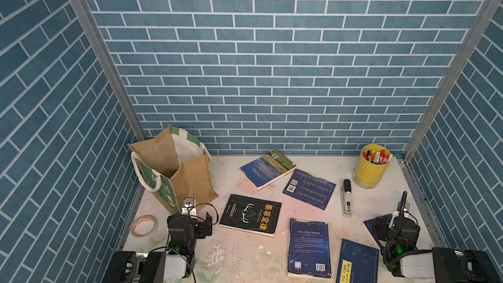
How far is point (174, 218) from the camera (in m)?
0.757
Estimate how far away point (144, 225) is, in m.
0.996
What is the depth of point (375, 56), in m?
0.918
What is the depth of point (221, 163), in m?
1.213
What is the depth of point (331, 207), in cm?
105.4
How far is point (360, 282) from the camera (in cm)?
86.5
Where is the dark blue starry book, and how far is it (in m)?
(308, 247), 0.947 m
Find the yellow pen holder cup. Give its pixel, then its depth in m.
(368, 174), 1.070 m
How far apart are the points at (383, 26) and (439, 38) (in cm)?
20.0
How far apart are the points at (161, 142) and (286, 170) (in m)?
0.511
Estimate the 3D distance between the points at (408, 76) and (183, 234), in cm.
93.9
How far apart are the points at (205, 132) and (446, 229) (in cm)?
103.7
